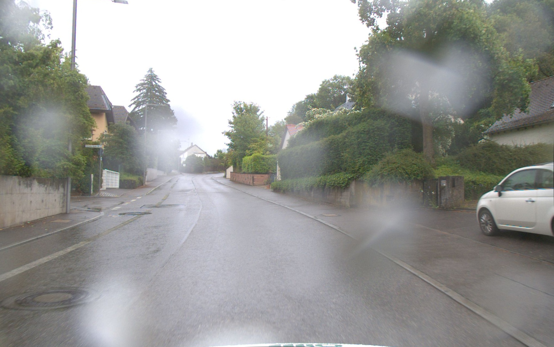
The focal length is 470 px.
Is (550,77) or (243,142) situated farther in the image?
(243,142)

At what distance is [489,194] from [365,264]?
4587mm

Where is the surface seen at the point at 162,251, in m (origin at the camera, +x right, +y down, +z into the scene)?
(-2.46, 1.58, 9.59)

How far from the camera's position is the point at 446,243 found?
9.21m

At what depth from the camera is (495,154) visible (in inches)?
790

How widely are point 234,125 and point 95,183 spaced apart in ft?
126

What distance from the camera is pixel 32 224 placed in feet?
46.7

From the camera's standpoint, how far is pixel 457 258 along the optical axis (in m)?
7.71

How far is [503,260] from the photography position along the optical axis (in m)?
7.52

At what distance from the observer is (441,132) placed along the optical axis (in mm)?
22198

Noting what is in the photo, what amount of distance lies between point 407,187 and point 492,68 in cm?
639

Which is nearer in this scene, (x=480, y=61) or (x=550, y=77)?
(x=480, y=61)

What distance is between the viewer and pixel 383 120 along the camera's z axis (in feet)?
70.1

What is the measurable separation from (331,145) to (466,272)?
18171 millimetres

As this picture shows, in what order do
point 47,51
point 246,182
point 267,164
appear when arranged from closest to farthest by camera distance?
point 47,51 < point 267,164 < point 246,182

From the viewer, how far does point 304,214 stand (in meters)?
16.7

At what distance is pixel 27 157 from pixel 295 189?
19980 millimetres

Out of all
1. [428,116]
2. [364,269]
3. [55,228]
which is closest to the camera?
[364,269]

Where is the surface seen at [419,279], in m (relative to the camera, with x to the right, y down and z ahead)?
(1.95, 1.46, 6.58)

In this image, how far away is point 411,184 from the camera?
17645 mm

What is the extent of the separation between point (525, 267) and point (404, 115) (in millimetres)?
13929

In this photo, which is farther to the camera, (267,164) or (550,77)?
(267,164)

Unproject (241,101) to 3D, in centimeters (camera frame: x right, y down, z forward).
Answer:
(-629, -1028, 7222)
